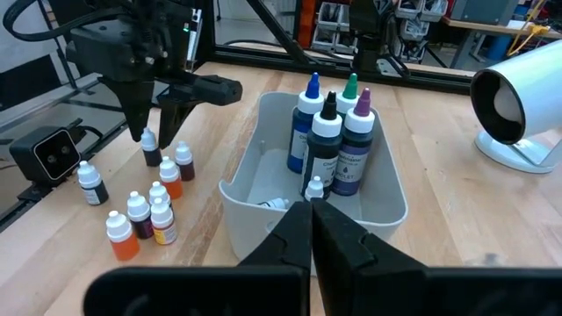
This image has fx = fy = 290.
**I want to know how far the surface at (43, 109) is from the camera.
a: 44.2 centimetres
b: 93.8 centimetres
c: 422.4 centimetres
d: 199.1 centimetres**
d

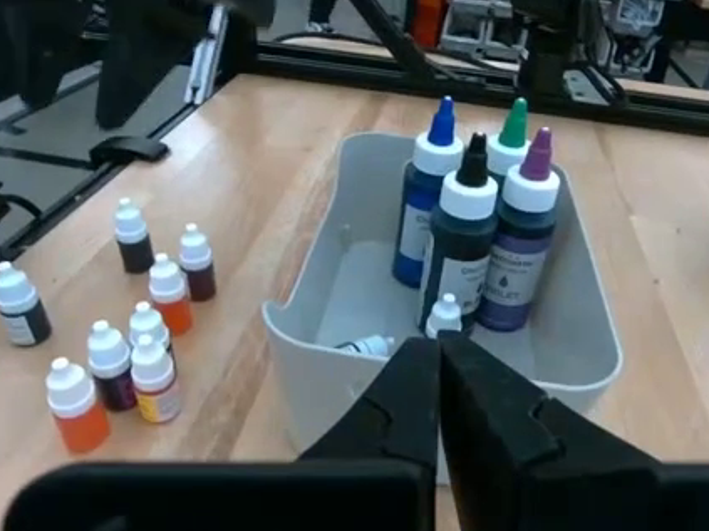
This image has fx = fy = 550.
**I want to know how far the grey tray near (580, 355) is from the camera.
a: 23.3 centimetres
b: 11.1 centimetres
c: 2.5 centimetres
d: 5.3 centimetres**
a

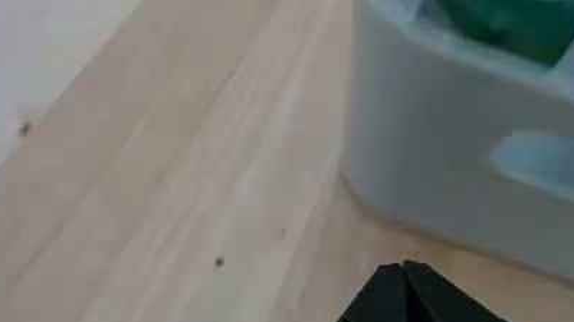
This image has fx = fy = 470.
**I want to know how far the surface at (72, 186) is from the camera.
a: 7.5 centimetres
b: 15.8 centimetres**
b

